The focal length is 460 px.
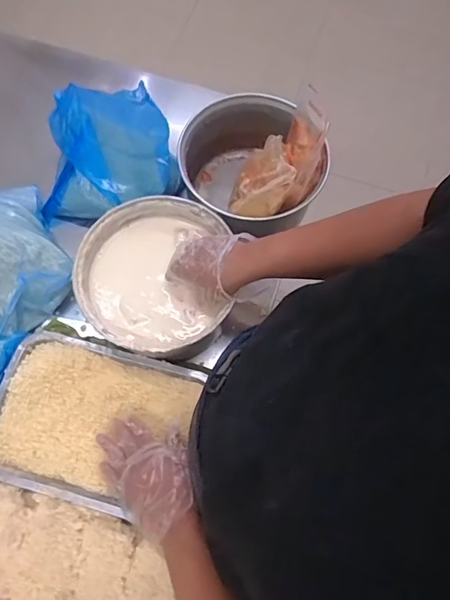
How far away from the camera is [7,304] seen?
2.279 ft

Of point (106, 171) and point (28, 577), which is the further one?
point (106, 171)

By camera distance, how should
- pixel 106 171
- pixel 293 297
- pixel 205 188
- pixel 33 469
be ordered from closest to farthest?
1. pixel 293 297
2. pixel 33 469
3. pixel 106 171
4. pixel 205 188

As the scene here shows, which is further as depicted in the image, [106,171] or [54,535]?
[106,171]

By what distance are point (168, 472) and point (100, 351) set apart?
21.2 centimetres

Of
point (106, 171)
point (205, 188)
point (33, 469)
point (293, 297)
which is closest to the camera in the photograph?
point (293, 297)

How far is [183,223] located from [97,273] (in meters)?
0.148

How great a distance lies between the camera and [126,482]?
0.579 meters

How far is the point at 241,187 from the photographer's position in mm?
741

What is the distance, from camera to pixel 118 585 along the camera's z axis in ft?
1.826

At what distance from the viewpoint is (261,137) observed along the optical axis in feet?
2.821

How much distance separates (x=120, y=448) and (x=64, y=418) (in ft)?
0.335

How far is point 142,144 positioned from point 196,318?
0.282 m

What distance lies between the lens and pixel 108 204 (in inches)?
29.54

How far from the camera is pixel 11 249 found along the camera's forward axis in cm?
69.7

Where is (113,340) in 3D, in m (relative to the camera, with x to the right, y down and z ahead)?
(-0.149, 0.054, 0.623)

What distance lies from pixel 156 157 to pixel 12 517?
1.783 feet

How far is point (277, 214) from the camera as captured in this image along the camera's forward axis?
2.253ft

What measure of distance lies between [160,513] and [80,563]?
129 mm

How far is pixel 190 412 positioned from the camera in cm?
67.1

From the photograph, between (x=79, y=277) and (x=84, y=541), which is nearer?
(x=84, y=541)

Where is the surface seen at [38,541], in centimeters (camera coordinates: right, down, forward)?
(-22.8, 29.5, 56.9)

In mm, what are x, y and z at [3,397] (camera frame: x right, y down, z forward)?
(-314, 138, 658)
